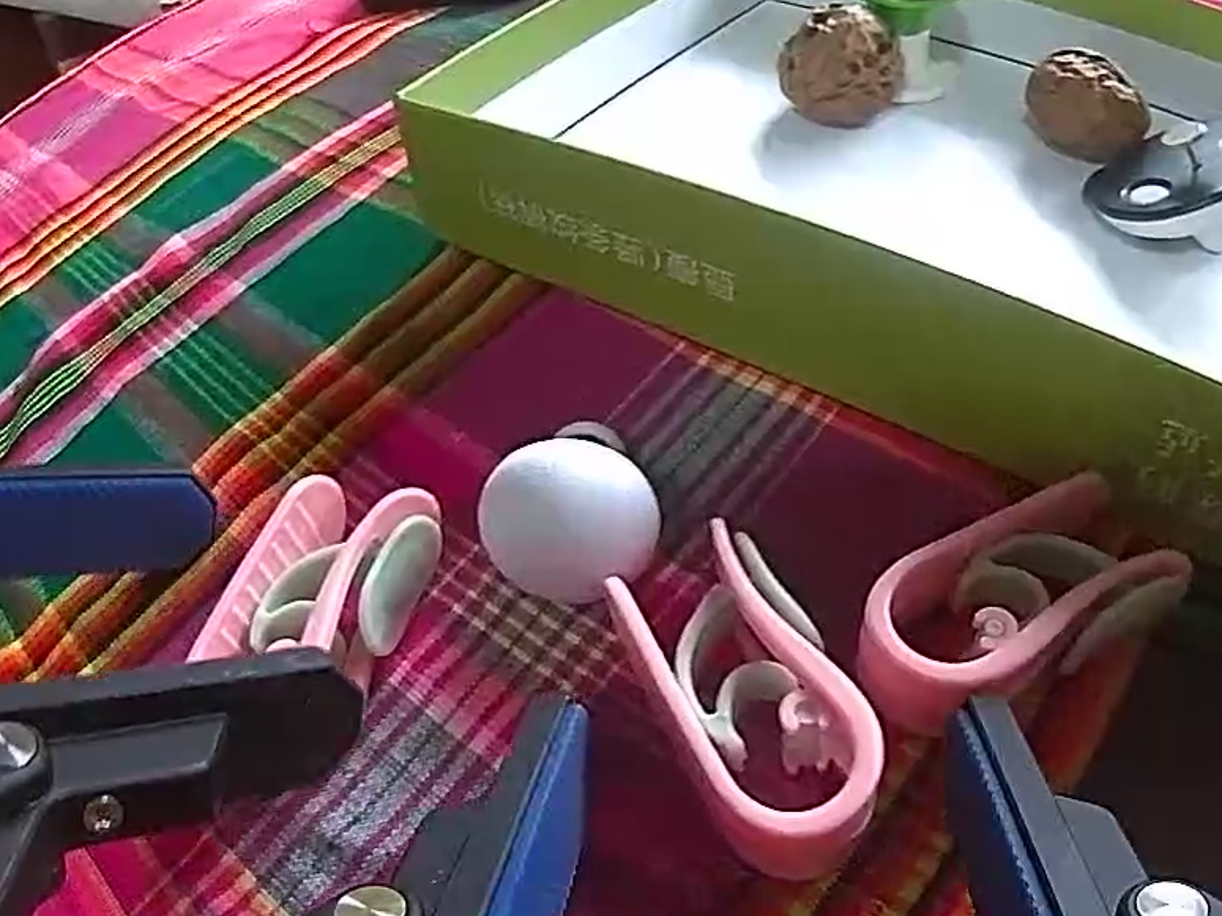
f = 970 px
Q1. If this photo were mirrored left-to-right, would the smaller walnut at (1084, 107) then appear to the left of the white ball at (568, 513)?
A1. Yes

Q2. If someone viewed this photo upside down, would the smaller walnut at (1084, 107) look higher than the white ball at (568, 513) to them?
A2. No

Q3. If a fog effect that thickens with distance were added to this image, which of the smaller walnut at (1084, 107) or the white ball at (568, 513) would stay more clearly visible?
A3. The white ball

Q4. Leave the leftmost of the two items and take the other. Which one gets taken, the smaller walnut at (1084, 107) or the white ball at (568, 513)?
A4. The smaller walnut

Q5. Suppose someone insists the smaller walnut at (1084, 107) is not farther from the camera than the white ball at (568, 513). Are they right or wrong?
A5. Wrong

